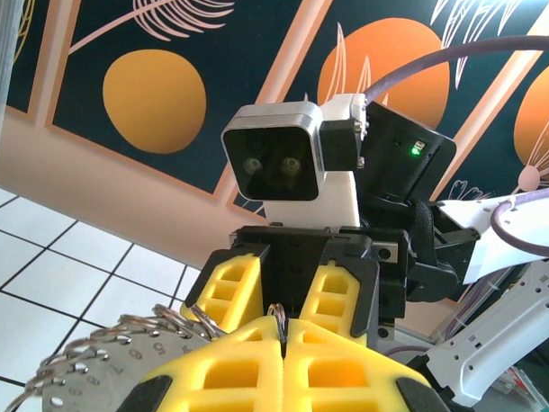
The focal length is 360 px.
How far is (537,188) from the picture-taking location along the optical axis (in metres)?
0.685

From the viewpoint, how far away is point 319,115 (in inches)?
6.23

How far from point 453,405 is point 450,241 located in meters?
0.265

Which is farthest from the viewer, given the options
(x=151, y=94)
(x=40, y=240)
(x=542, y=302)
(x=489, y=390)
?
(x=489, y=390)

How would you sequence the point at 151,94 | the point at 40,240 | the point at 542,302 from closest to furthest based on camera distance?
the point at 542,302
the point at 40,240
the point at 151,94

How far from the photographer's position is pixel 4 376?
35.7 centimetres

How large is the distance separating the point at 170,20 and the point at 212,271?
53.3 centimetres

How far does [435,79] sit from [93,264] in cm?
63.2

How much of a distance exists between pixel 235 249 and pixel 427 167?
0.483ft

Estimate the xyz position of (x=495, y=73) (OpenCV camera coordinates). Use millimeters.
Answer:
(374, -224, 597)

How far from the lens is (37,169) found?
0.660 meters

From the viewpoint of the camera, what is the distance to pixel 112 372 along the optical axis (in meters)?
0.102

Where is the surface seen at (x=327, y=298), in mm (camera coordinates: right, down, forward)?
(21, 37, 141)

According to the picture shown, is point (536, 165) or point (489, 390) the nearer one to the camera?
point (536, 165)

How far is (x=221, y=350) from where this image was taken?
0.074 metres

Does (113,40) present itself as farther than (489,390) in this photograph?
No

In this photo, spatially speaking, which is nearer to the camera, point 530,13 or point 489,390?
point 530,13

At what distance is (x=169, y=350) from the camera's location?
0.345 feet

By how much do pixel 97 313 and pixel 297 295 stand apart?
15.21 inches

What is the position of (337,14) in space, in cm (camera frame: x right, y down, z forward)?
(9.9, -30.2, 56.0)

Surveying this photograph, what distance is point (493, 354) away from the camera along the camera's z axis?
40.8 cm

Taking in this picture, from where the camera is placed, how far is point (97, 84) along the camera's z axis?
602 mm

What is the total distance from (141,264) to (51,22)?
413mm
